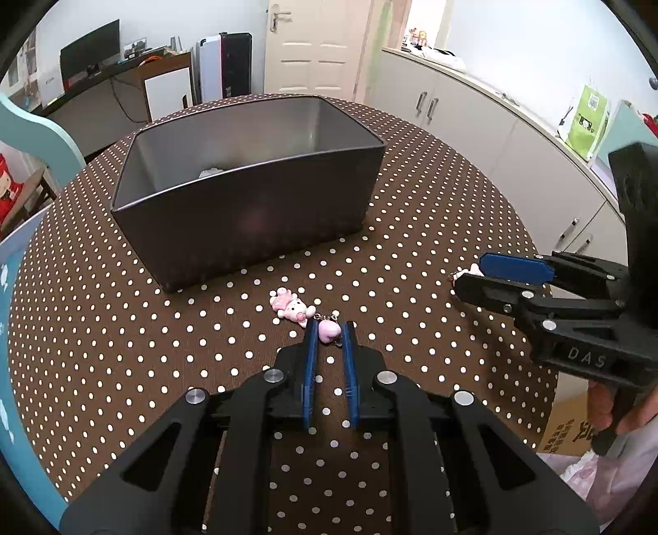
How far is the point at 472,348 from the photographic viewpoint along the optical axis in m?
0.132

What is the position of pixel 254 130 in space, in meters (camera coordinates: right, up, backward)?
(-0.057, 0.103, -0.167)

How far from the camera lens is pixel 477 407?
0.057 meters

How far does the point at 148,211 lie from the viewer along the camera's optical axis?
85mm

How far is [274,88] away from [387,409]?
218.6 cm

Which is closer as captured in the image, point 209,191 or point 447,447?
point 447,447

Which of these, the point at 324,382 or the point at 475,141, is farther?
the point at 475,141

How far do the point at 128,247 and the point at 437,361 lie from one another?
0.220 metres

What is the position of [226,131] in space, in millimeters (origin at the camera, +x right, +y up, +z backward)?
(-76, 98, -156)

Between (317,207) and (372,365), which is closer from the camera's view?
(372,365)

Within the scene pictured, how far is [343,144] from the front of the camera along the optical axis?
0.161 m

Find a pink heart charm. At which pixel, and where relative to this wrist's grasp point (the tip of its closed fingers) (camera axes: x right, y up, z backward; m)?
(330, 332), offset (0.001, 0.001, 0.008)

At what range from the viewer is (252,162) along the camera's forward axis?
189 millimetres

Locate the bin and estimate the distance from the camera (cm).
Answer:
(255, 222), 12.4 cm

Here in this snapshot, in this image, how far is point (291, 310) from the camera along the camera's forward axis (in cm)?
13.1

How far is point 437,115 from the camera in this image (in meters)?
0.816

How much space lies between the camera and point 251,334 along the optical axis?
0.124 meters

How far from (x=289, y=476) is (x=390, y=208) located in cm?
19.3

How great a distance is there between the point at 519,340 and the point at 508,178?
780mm
